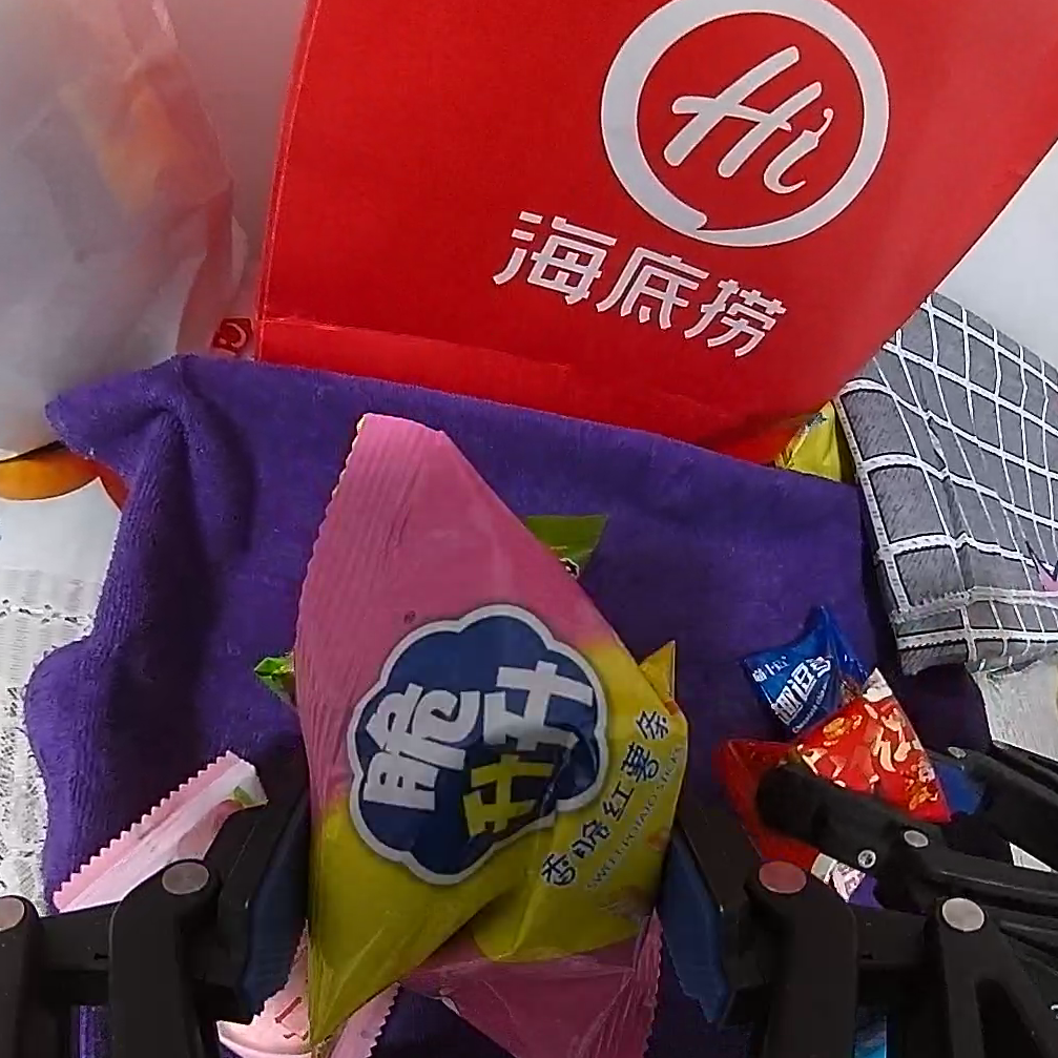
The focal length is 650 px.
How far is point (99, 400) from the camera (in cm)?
15.3
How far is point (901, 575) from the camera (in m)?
0.233
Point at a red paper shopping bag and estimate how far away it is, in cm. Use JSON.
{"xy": [636, 140], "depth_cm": 13.1}
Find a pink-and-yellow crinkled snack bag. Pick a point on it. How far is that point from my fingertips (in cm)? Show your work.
Where the fingertips would meet: at (481, 756), depth ≈ 13.1 cm
Pink-and-yellow crinkled snack bag: at (495, 756), depth ≈ 7.7 cm
Ahead = object depth − fingertip depth = 7.7 − 13.1 = -5.4 cm
Right of the fingertips ≈ 0.2 cm
Down from the fingertips ≈ -1.4 cm
Distance = √(ahead² + right² + down²) = √((-5.4)² + 0.2² + (-1.4)²) = 5.6 cm
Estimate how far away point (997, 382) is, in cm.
32.4
